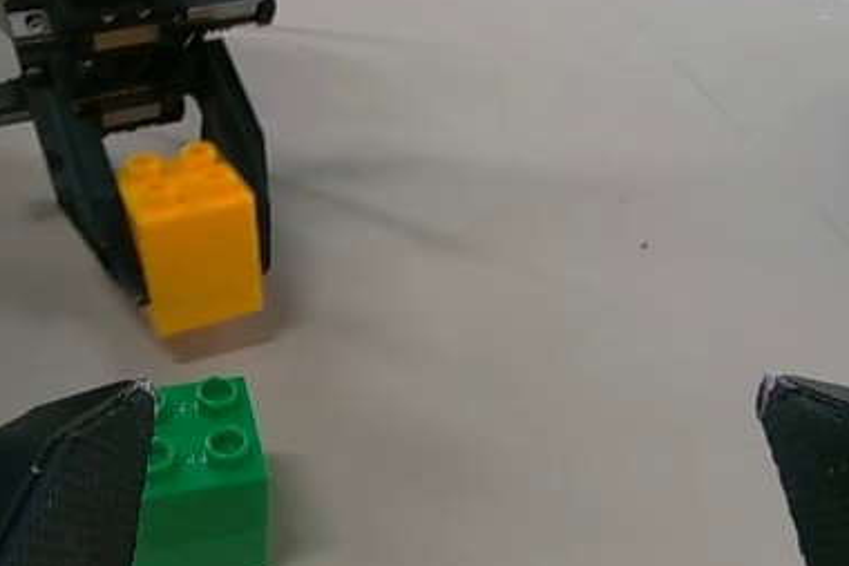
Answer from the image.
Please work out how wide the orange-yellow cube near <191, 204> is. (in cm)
3.0 cm

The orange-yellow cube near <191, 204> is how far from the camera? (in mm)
217 mm

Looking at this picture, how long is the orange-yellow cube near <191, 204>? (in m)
0.044 m

